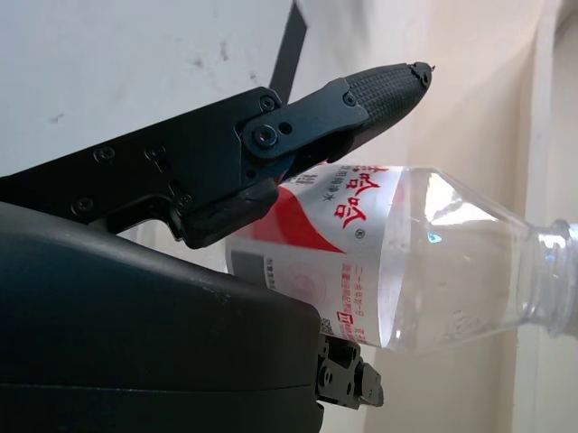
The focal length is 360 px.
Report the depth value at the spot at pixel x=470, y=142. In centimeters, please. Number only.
76.8
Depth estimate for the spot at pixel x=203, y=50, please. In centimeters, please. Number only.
18.2
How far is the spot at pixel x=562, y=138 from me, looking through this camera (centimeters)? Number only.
69.7
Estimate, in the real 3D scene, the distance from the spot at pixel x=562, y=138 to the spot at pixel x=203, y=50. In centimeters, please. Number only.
77.5
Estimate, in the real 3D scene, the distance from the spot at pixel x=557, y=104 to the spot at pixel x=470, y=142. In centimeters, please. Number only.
17.5
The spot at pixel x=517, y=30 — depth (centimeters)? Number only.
77.0
